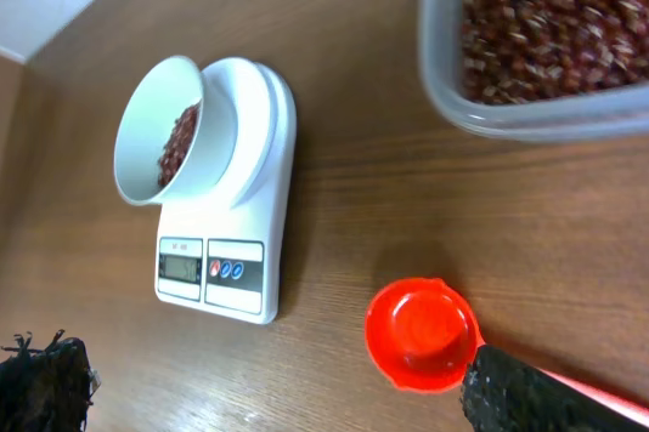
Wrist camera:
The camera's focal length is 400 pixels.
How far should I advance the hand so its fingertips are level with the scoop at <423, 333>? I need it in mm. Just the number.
102
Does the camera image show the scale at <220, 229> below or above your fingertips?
above
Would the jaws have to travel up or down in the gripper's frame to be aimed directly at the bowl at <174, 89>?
up
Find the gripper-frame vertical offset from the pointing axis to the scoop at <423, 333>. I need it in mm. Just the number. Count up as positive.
-79
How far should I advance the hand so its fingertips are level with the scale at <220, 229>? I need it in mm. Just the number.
225
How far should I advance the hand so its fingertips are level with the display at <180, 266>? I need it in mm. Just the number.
240
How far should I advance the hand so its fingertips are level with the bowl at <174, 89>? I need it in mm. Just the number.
286
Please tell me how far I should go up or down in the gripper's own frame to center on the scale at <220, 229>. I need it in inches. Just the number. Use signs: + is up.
-3.0
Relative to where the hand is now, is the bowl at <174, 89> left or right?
left
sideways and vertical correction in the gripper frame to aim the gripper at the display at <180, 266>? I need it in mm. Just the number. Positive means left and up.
(+97, -121)
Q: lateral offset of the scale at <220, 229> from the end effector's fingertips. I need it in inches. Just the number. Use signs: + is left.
+2.1
